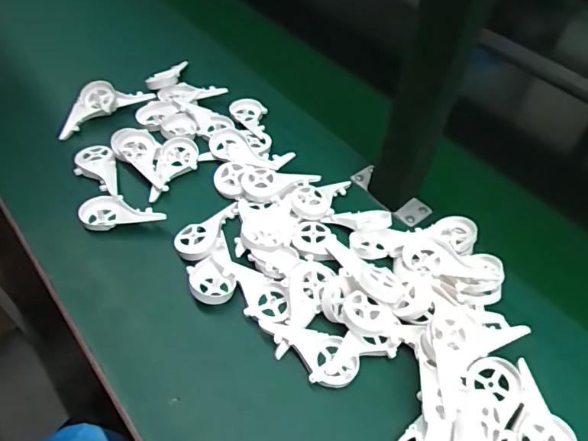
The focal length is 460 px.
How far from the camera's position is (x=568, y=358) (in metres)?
0.43

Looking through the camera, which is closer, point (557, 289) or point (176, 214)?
point (176, 214)

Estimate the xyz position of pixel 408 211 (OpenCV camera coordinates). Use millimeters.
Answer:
(137, -10, 549)

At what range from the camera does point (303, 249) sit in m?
0.49

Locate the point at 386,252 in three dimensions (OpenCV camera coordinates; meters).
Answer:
(0.097, 0.034, 0.487)

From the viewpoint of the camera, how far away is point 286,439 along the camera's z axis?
0.38m

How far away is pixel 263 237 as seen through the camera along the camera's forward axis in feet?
1.60

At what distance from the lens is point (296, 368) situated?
413 mm

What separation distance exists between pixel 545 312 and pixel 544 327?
18 millimetres

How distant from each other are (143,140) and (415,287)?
36.3 centimetres

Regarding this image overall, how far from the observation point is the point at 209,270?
46.4cm

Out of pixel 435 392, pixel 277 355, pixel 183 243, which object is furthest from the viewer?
pixel 183 243

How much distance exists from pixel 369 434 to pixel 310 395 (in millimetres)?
58

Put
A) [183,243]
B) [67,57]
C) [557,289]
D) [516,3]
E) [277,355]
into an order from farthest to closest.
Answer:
[516,3], [67,57], [557,289], [183,243], [277,355]

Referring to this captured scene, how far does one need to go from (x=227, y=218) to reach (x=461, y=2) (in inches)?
12.07

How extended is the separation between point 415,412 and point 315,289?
136 millimetres

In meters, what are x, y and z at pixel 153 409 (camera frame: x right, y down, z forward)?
(-0.116, 0.156, 0.382)

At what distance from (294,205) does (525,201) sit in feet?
1.02

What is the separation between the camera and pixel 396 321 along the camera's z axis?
43.0 centimetres

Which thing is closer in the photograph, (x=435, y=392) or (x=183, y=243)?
(x=435, y=392)

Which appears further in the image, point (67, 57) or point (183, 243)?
point (67, 57)

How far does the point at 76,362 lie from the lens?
102.7 cm

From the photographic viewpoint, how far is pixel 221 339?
424 millimetres
